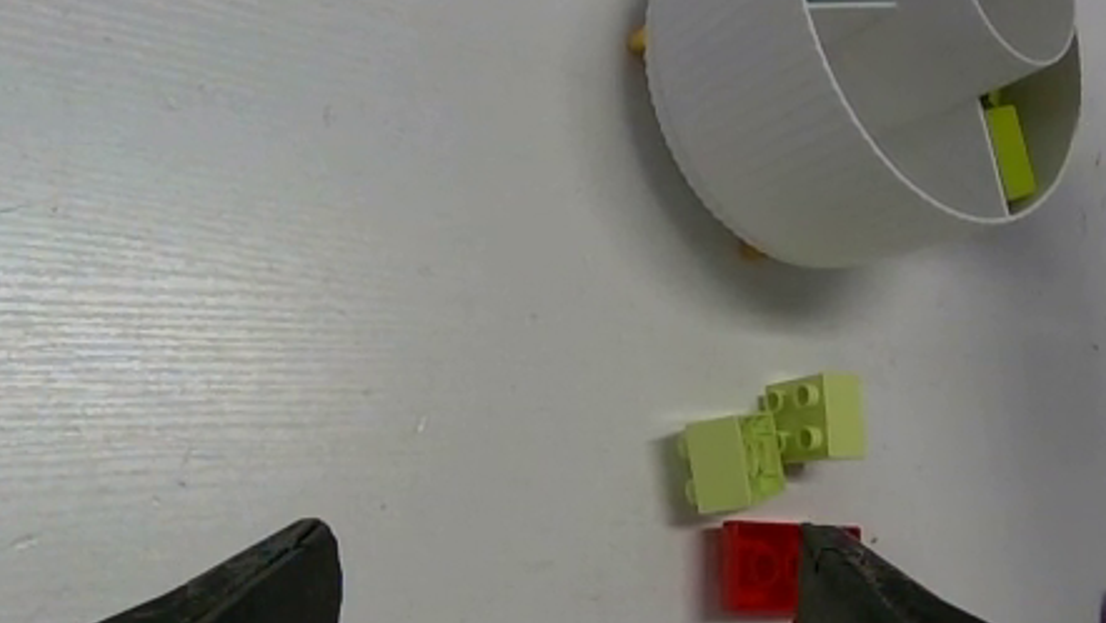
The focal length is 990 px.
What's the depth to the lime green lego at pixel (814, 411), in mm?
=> 363
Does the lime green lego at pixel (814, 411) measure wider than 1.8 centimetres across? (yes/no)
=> yes
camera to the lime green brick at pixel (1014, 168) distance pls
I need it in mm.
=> 337
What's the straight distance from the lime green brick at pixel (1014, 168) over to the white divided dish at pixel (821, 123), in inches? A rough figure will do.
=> 4
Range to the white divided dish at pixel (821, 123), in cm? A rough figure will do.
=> 29
